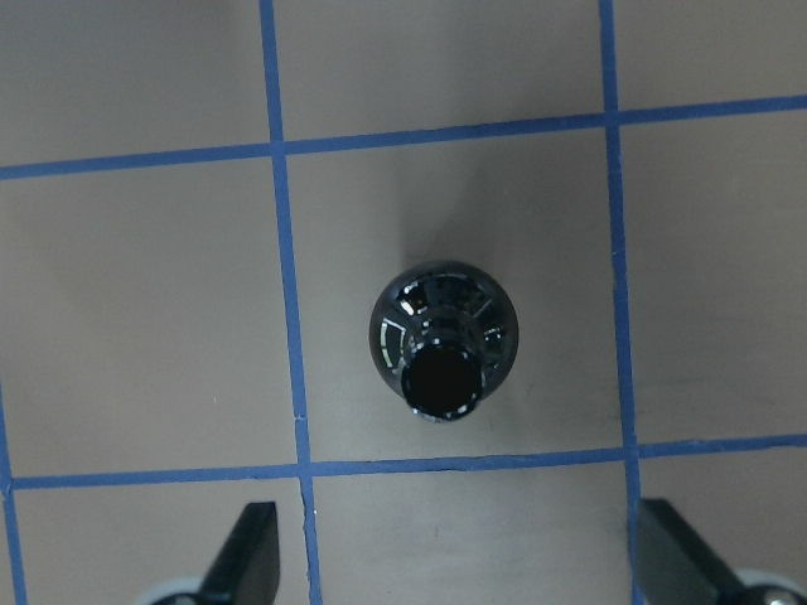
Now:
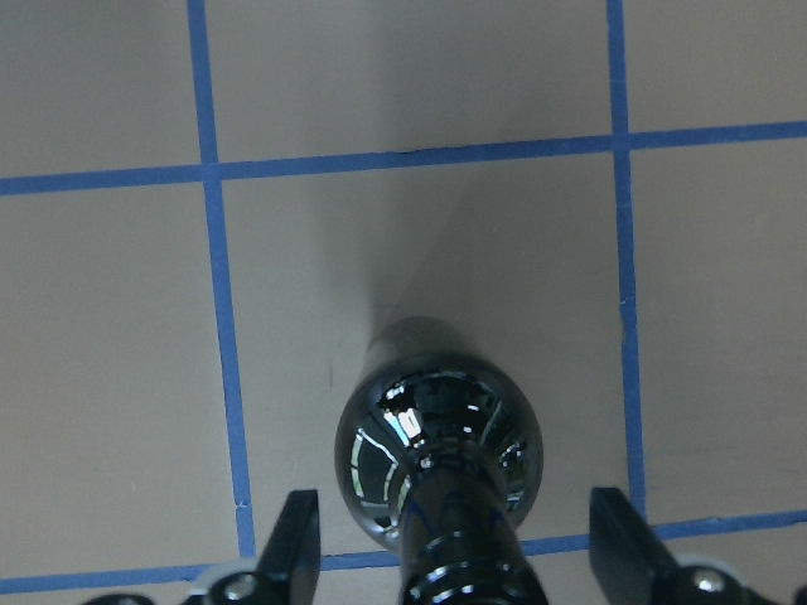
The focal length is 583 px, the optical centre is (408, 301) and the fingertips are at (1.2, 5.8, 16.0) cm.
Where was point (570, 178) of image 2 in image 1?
[568, 149]
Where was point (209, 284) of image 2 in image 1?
[276, 238]
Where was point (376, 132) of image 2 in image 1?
[409, 114]
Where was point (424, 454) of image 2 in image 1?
[426, 318]
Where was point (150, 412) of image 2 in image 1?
[228, 341]
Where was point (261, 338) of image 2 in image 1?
[316, 282]
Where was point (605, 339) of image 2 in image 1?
[599, 285]
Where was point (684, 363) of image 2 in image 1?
[668, 306]
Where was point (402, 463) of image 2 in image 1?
[409, 328]
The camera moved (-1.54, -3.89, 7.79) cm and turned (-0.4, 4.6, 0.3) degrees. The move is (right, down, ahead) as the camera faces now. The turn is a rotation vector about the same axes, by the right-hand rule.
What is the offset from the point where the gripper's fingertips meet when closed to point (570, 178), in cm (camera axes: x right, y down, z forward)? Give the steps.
Same point in image 1: (568, 149)
Lens distortion: small
Without the rotation = (568, 149) rotated by (0.4, -4.6, -0.3) degrees = (518, 147)
Disparity in x = 518 - 570 = -52 px
Pixels from centre = 518 - 408 = 110 px
Depth = (focal length * move right - pixels from centre * move ahead) / disparity = (583 * (-1.54) - 110 * 7.79) / (-52) = (-897.82 - 856.9) / (-52) = -1754.72 / (-52) = 33.7 cm
Right of the camera = (x - centre x) * depth / focal length = (570 - 408) * 33.7 / 583 = 9.4 cm
Down from the camera = (y - centre y) * depth / focal length = (178 - 301) * 33.7 / 583 = -7.1 cm
From the fingertips = (right, down, depth) - fingertips = (9.4, -7.1, 33.7) - (1.2, 5.8, 16.0) = (8.2, -12.9, 17.7) cm
Between the fingers? no
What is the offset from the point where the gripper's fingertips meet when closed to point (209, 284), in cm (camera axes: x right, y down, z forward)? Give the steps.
Same point in image 1: (276, 238)
Lens distortion: small
Without the rotation = (276, 238) rotated by (0.4, -4.6, -0.3) degrees = (225, 233)
Disparity in y = 233 - 284 = -51 px
Pixels from centre = 233 - 301 = -68 px
Depth = (focal length * move down - pixels from centre * move ahead) / disparity = (583 * (-3.89) - (-68) * 7.79) / (-51) = (-2267.87 - (-529.72)) / (-51) = -1738.15 / (-51) = 34.1 cm
Right of the camera = (x - centre x) * depth / focal length = (209 - 408) * 34.1 / 583 = -11.6 cm
Down from the camera = (y - centre y) * depth / focal length = (284 - 301) * 34.1 / 583 = -1.0 cm
From the fingertips = (right, down, depth) - fingertips = (-11.6, -1.0, 34.1) - (1.2, 5.8, 16.0) = (-12.8, -6.8, 18.1) cm
Between the fingers? no
